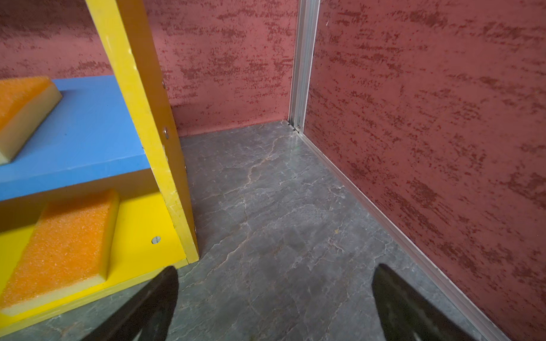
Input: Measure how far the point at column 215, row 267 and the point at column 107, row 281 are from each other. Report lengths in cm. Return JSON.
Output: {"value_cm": 10.3}
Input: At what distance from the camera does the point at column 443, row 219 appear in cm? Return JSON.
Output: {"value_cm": 26.6}
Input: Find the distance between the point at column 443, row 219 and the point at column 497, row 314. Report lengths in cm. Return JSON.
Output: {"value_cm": 10.3}
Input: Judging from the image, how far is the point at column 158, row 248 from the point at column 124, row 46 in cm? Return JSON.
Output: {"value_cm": 19.6}
